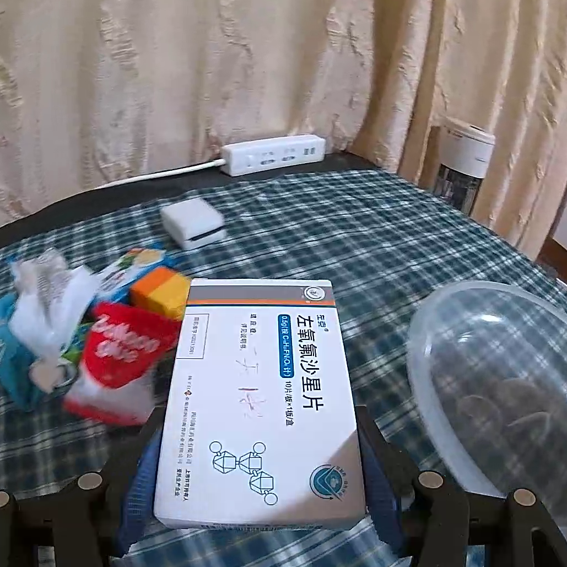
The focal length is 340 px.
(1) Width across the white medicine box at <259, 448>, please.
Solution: 0.06 m.
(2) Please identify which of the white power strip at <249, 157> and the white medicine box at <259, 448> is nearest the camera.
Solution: The white medicine box.
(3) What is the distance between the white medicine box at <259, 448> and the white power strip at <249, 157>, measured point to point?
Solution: 0.47 m.
